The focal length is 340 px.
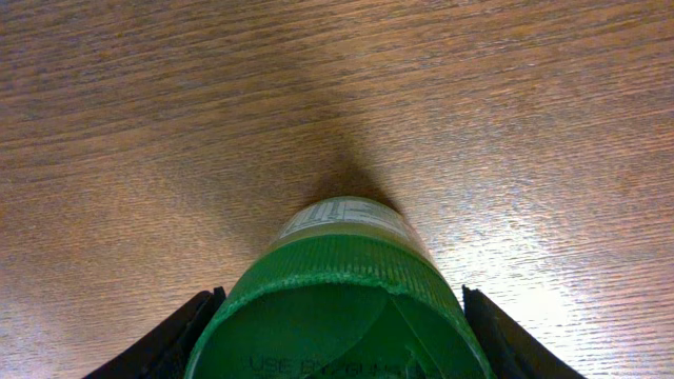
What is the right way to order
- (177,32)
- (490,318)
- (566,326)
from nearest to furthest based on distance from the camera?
(490,318) → (177,32) → (566,326)

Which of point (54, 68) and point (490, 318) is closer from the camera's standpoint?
point (490, 318)

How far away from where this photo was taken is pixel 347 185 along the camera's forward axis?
14.6cm

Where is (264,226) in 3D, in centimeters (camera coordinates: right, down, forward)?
(-3.1, 1.7, 15.2)

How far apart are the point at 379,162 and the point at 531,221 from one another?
0.071m

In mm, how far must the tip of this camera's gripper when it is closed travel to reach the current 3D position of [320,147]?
70

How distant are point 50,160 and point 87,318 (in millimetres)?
79

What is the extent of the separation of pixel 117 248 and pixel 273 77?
10.7 centimetres

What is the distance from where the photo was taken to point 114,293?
0.162 m

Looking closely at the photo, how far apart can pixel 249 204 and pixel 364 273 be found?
0.305 ft

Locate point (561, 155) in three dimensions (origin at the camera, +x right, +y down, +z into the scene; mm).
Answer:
(94, -14, 140)

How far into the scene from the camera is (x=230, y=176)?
0.481ft

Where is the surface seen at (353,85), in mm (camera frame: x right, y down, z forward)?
(8, -41, 136)

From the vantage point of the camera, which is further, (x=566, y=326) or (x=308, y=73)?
(x=566, y=326)

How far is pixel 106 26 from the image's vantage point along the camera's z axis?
0.133m

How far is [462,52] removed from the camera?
0.432 feet

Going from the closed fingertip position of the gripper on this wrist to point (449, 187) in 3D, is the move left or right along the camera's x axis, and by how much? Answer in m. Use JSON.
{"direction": "right", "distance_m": 0.049}

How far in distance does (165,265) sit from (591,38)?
0.201 meters

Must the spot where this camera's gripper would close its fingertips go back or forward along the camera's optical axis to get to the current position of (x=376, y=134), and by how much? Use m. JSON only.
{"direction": "forward", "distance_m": 0.046}

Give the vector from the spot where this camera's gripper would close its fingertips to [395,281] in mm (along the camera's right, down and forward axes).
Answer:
(12, -16, -27)

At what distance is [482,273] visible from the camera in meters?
0.154

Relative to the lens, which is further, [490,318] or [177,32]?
[177,32]

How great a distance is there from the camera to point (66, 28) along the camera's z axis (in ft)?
0.438

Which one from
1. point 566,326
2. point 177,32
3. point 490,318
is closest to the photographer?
point 490,318

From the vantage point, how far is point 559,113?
13.6 cm

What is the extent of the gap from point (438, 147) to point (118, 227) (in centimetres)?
14.6

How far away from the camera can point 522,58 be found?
0.132 meters
